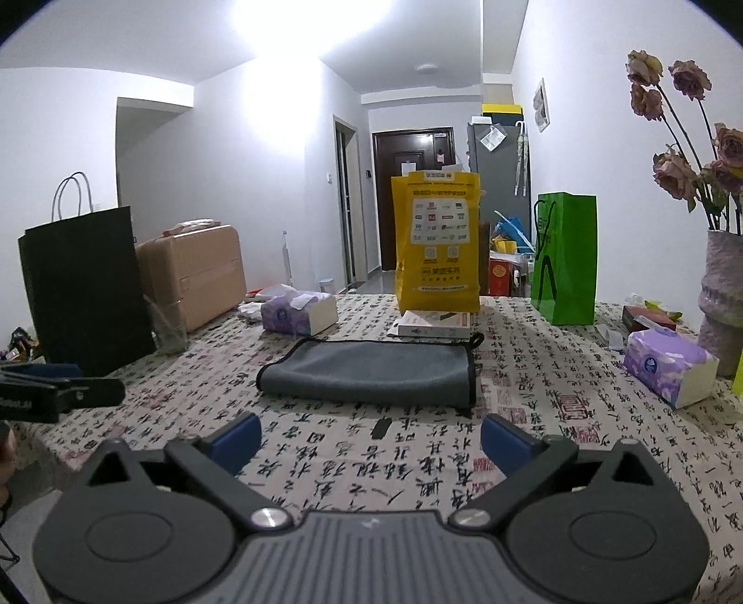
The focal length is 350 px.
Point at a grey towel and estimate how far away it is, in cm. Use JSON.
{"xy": [360, 365], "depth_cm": 49.4}
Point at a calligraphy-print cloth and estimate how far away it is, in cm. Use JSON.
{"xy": [553, 380], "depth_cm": 43.3}
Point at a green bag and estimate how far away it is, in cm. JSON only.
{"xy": [563, 282], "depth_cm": 60.0}
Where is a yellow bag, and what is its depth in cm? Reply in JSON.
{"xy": [437, 206], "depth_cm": 62.3}
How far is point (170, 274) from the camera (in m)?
0.640
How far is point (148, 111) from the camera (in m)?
2.555
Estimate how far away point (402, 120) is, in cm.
419.3
